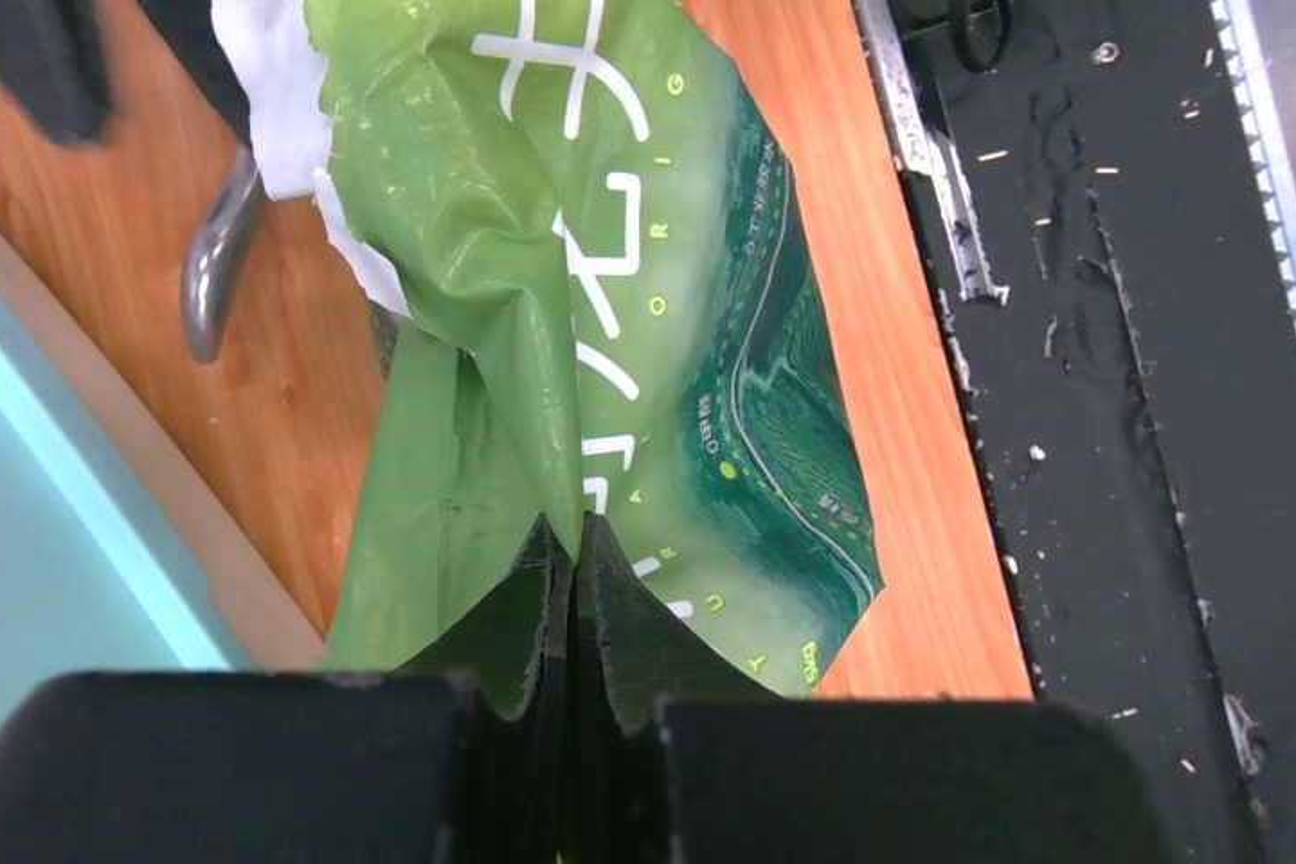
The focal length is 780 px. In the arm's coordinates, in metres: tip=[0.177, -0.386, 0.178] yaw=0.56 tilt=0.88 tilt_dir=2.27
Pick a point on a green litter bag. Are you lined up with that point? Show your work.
Green litter bag: pixel (558, 170)
Spot straight below the gripper: (639, 476)
Gap right in the picture ≈ -0.001 m
Gap up in the picture ≈ 0.064 m
Picture right, in the arm's axes = (cos(yaw), sin(yaw)) = (cos(0.56), sin(0.56)) = (0.847, 0.531)
Picture up, in the arm's axes = (-sin(yaw), cos(yaw)) = (-0.531, 0.847)
Move = gap right × picture right + gap up × picture up = -0.001 × (0.847, 0.531) + 0.064 × (-0.531, 0.847) = (-0.035, 0.054) m
Target = tip + move = (0.177, -0.386) + (-0.035, 0.054) = (0.142, -0.332) m
Distance to move = √((-0.035)² + 0.054²) = 0.064 m
Lined up (within 0.02 m)? 0.064 ≥ 0.02, so no
